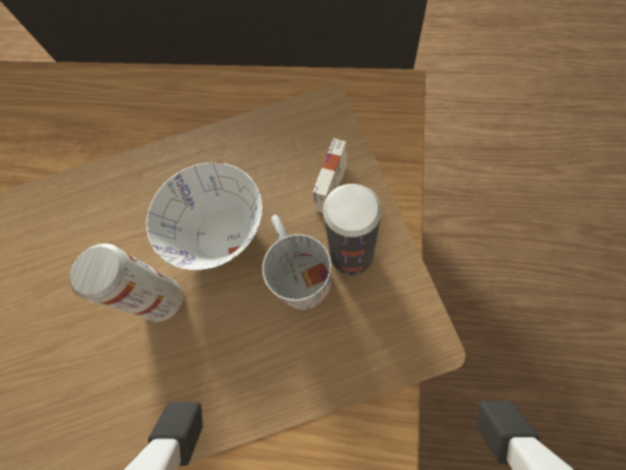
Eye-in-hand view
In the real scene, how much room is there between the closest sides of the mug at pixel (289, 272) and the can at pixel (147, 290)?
4.4 inches

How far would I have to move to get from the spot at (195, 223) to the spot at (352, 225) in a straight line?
9.7 inches

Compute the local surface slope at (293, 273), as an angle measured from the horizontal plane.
0 degrees

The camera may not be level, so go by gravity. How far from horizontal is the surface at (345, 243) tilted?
90 degrees

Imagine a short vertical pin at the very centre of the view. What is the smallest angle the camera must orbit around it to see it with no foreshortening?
68 degrees

